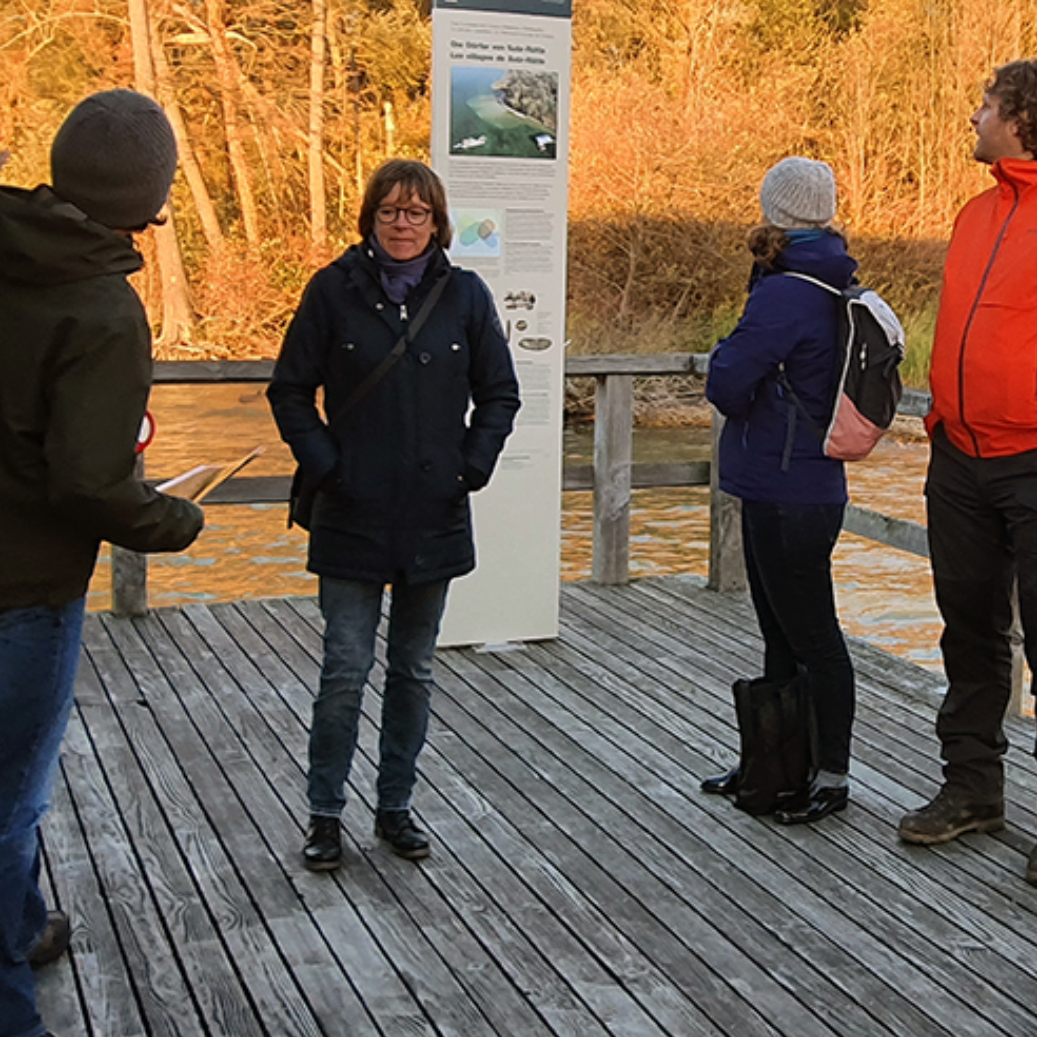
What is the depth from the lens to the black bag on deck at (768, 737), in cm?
412.5
